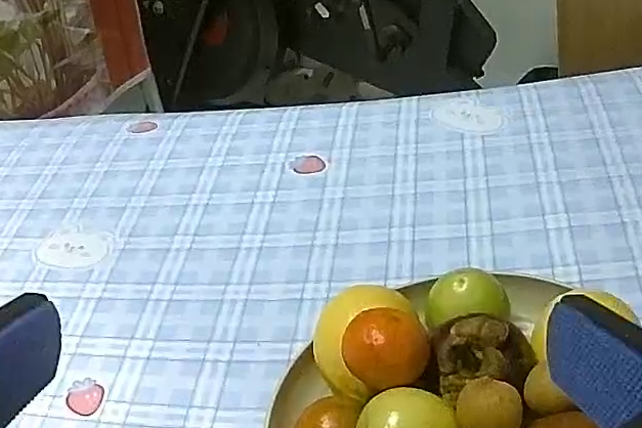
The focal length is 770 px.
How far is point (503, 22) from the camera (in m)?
1.389
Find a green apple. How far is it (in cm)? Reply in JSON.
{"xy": [461, 294], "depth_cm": 36.5}
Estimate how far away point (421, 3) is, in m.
1.226
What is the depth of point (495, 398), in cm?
28.2
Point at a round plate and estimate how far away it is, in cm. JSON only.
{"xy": [302, 386], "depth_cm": 36.1}
